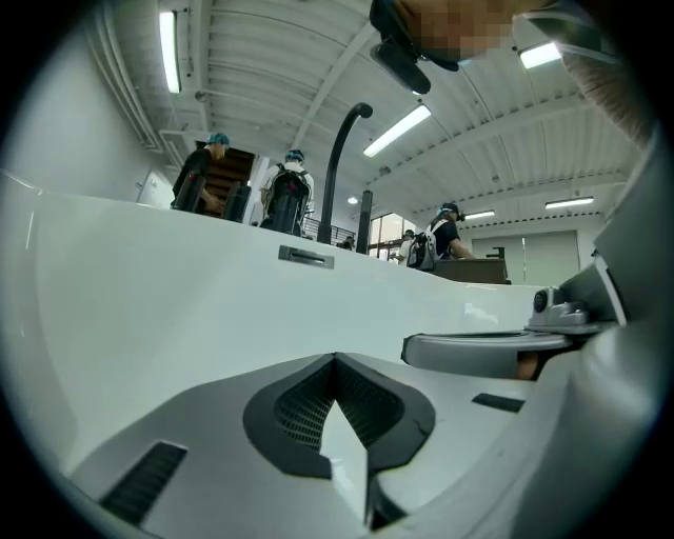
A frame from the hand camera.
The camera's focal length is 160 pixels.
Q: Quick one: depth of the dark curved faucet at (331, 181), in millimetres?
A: 353 millimetres or so.
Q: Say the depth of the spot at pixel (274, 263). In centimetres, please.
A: I'd say 25.8 centimetres.
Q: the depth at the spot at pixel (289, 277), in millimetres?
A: 268 millimetres or so.
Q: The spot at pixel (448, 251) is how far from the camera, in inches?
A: 48.6 inches from the camera.
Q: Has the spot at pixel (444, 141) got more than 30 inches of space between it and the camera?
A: yes
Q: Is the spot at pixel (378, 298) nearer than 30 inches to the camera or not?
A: yes
